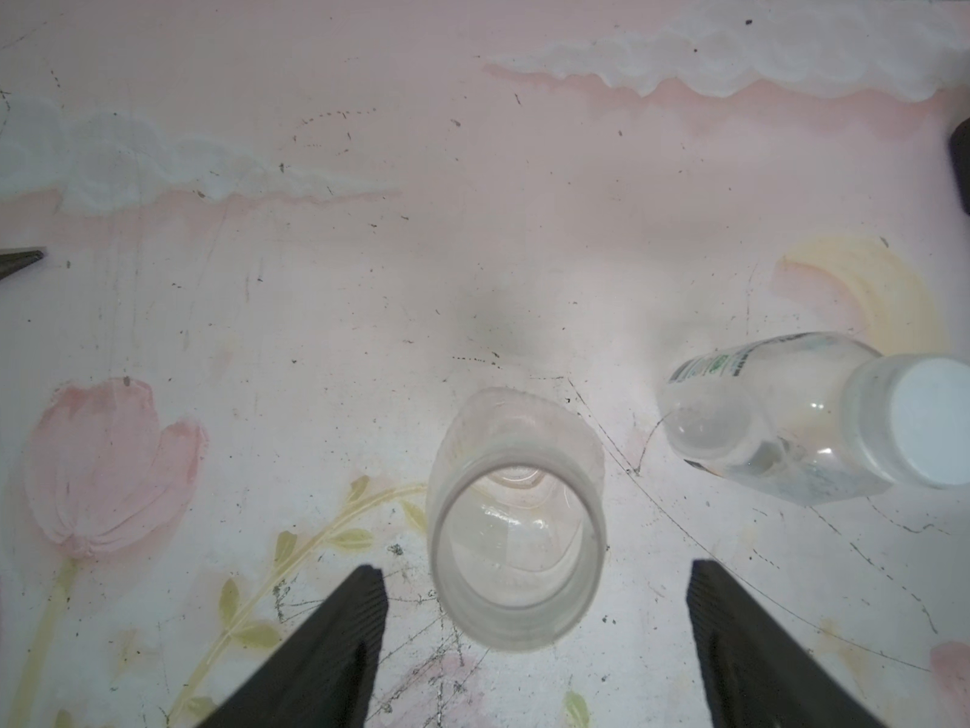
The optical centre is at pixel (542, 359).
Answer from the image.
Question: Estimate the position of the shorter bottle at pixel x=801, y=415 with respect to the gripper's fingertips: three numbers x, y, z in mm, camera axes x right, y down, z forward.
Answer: (100, -28, 59)

